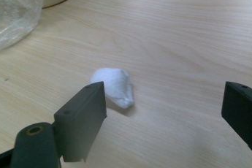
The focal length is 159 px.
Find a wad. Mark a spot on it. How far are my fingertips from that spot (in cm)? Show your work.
Where the fingertips would meet: at (162, 92), depth ≈ 11.2 cm
Wad: at (114, 86), depth ≈ 14.0 cm
Forward = object depth − fingertip depth = 14.0 − 11.2 = 2.8 cm
Right of the fingertips ≈ -4.0 cm
Down from the fingertips ≈ -0.3 cm
Total distance = √(forward² + right² + down²) = √(2.8² + (-4.0)² + (-0.3)²) = 4.9 cm
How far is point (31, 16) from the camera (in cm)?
21.8
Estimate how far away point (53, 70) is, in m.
0.184
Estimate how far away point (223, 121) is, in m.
0.137
